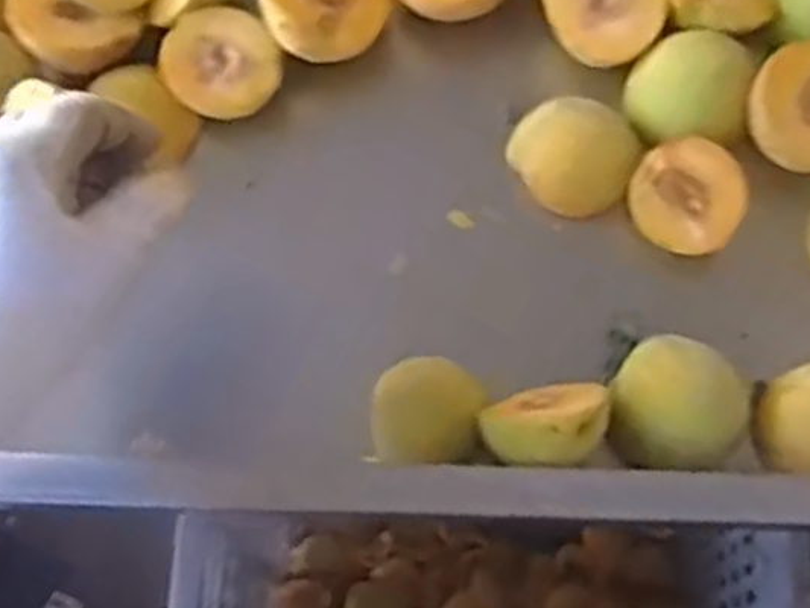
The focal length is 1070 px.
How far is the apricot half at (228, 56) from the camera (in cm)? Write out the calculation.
Opposite edges: (158, 63), (283, 63)
Real size ≈ 6.4 cm
Size in the image = 283 − 158 = 125 px
Distance = focal length × real size / size in the image = 1070 × 6.4 / 125 = 54.8 cm
